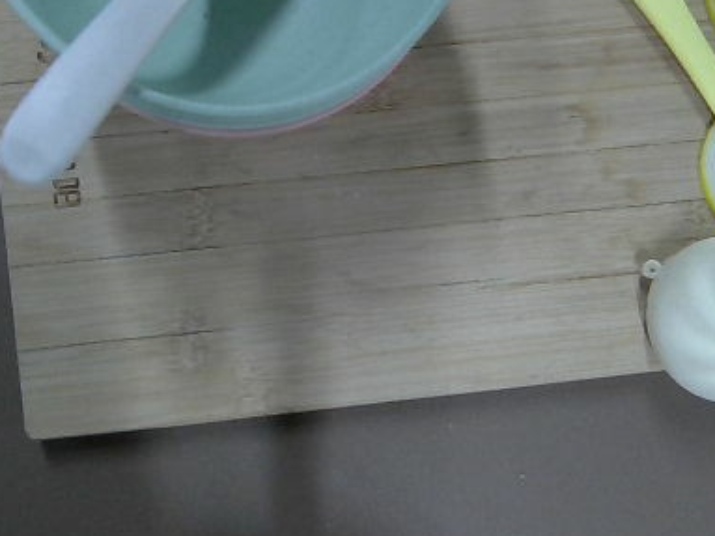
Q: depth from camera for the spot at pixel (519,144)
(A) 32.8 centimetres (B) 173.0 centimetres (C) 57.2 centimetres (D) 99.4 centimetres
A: A
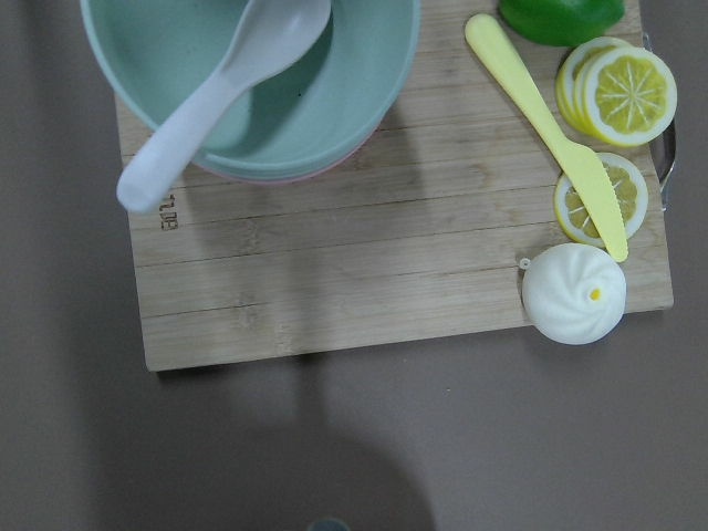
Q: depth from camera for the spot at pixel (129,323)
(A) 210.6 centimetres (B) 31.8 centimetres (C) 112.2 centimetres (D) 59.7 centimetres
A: B
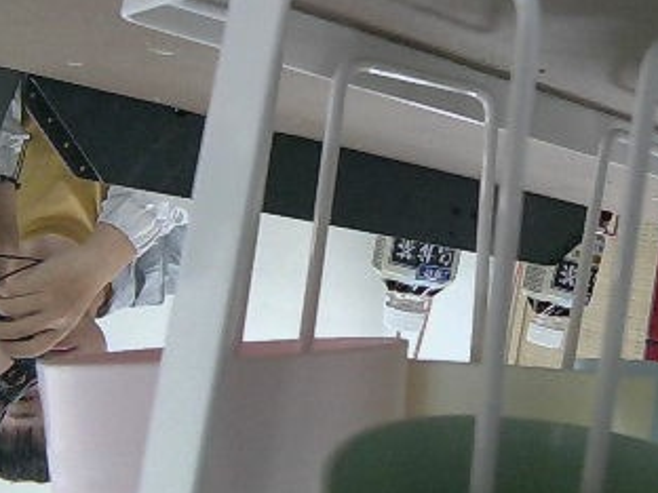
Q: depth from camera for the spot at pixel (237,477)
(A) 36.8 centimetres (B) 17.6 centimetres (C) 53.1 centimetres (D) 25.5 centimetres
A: B
